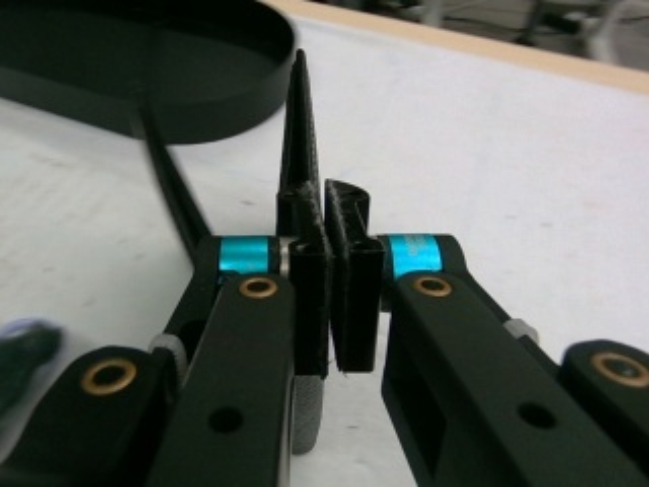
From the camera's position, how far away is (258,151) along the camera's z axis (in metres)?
0.271

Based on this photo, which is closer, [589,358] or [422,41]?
[589,358]

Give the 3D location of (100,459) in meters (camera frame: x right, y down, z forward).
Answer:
(-0.025, 0.024, 0.046)

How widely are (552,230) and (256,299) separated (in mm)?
217

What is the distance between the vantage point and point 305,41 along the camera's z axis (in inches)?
14.24

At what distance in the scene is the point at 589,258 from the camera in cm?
23.4

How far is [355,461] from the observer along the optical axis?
0.164 m

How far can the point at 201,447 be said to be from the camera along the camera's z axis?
0.047 metres

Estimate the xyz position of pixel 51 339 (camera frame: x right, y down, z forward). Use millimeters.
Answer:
(-106, 38, 161)

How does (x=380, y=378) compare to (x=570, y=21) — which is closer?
(x=380, y=378)

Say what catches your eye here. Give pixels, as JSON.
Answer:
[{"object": "thin black sheet", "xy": [301, 132]}]

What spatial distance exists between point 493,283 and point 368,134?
12.4 cm

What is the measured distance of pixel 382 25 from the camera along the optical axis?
1.322ft

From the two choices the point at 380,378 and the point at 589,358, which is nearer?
the point at 589,358

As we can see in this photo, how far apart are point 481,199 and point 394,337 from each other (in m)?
0.194

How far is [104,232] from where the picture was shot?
8.70 inches

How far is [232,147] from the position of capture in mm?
272

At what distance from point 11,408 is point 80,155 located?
16.6 cm
